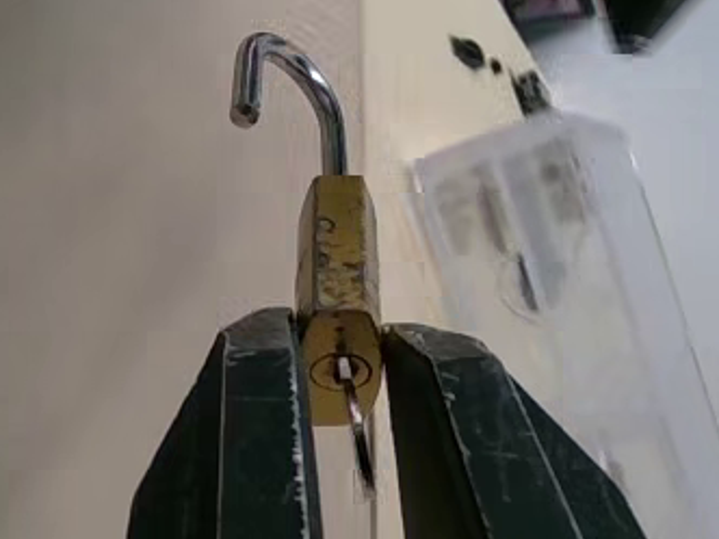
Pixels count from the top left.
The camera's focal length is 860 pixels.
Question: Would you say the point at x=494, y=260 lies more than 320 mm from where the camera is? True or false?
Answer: True

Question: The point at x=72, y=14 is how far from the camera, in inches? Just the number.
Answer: 9.2

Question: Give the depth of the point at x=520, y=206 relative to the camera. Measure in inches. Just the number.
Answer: 16.5

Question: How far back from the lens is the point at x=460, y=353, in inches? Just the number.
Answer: 3.3

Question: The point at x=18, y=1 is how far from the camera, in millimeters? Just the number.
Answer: 215

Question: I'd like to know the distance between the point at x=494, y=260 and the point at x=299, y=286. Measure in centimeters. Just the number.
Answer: 31.8

